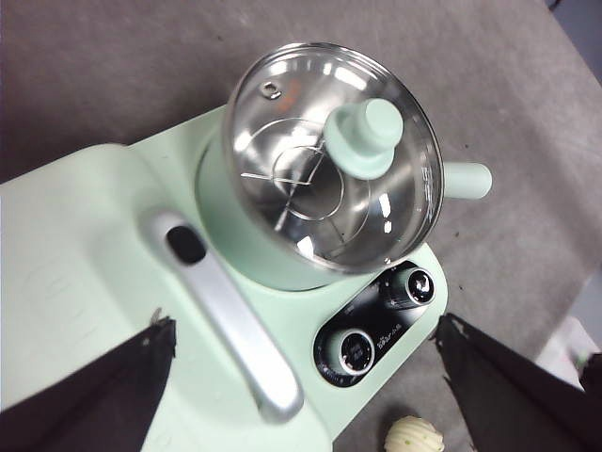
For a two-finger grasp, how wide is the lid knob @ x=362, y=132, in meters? 0.04
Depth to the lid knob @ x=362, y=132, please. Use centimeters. 24
